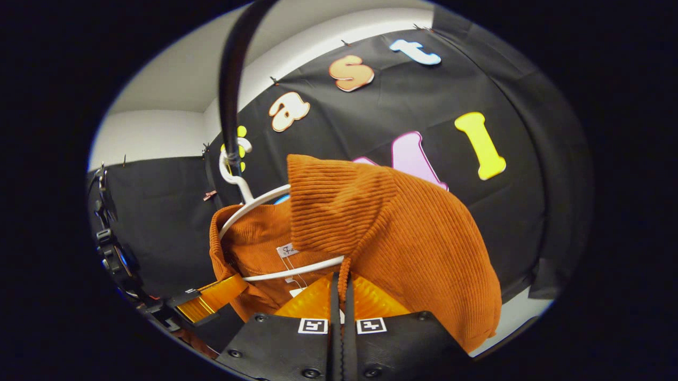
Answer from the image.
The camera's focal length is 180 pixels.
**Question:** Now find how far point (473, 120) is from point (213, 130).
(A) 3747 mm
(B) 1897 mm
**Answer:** (B) 1897 mm

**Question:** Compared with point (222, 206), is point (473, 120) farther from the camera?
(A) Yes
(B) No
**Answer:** (B) No

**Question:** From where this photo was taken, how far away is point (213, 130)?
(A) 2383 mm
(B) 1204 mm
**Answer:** (B) 1204 mm

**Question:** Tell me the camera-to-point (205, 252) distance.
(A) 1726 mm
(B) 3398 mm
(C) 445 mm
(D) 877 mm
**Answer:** (D) 877 mm

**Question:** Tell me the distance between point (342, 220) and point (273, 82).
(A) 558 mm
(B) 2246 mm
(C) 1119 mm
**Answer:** (C) 1119 mm

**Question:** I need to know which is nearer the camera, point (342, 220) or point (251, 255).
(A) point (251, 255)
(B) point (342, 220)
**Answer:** (B) point (342, 220)

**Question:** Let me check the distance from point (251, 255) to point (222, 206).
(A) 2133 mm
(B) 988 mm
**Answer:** (B) 988 mm

